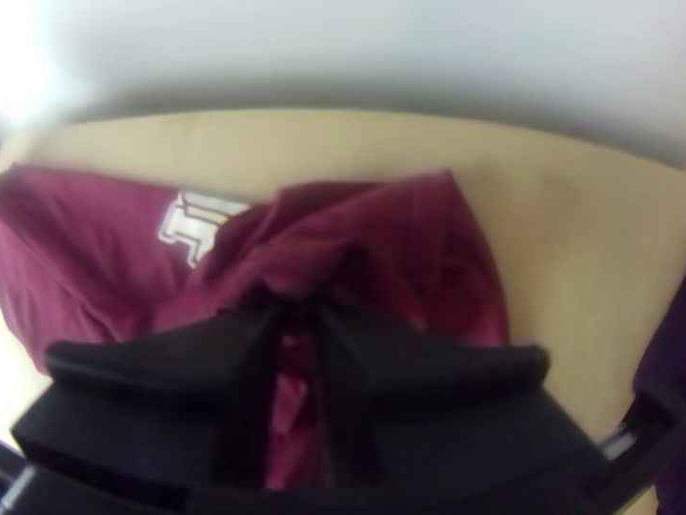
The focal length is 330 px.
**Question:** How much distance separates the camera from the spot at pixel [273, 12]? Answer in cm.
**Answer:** 25.0 centimetres

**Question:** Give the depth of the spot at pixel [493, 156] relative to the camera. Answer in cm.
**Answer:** 19.6 centimetres

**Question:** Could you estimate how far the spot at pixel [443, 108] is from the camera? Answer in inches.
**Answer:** 13.2 inches

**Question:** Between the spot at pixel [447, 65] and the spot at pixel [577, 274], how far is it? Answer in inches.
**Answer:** 9.2 inches

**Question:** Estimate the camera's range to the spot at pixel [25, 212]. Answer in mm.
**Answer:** 233 millimetres

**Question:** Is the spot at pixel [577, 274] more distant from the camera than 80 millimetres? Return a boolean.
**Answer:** true

